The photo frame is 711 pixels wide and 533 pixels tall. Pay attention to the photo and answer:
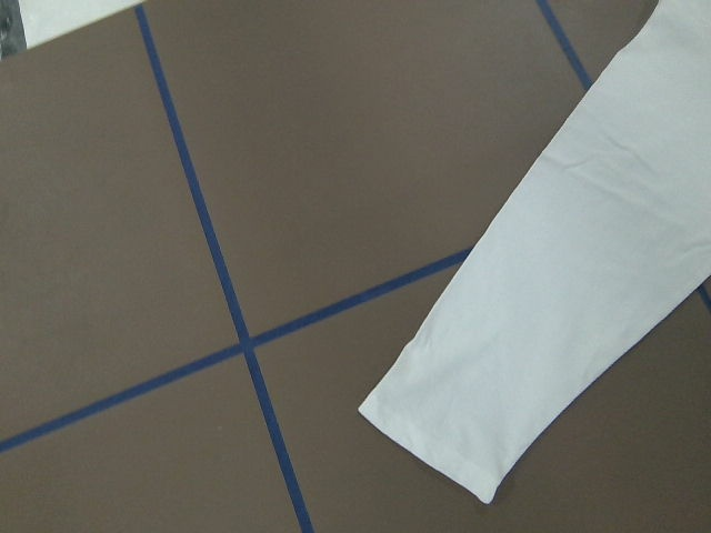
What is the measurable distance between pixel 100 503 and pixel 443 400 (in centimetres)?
31.8

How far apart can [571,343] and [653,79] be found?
0.913 ft

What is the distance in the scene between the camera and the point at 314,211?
505 mm

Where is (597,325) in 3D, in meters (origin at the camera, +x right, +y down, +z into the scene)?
(0.213, 0.050, 0.458)

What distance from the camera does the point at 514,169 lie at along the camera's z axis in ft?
1.636

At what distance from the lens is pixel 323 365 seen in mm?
470

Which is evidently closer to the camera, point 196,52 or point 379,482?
point 379,482

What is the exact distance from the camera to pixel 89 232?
0.519 metres

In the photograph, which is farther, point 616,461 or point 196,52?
point 196,52

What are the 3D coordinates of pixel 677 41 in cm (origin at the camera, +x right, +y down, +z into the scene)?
(32.2, -22.9, 51.5)

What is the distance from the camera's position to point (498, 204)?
1.613 ft

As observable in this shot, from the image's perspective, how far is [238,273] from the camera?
0.497 m

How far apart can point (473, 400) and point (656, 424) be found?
15.2 centimetres

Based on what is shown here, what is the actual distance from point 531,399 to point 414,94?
1.031ft

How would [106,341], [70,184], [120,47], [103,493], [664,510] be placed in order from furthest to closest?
[120,47] > [70,184] > [106,341] > [103,493] > [664,510]

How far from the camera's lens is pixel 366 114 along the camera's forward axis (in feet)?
1.723

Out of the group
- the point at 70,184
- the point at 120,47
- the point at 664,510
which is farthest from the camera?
the point at 120,47

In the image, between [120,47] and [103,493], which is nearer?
[103,493]

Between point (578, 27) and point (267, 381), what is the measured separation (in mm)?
471

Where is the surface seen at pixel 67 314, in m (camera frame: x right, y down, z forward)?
(-0.280, 0.044, 0.500)

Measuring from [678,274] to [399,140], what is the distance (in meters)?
0.285

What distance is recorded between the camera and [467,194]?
0.497m

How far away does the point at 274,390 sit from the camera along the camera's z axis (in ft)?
1.536
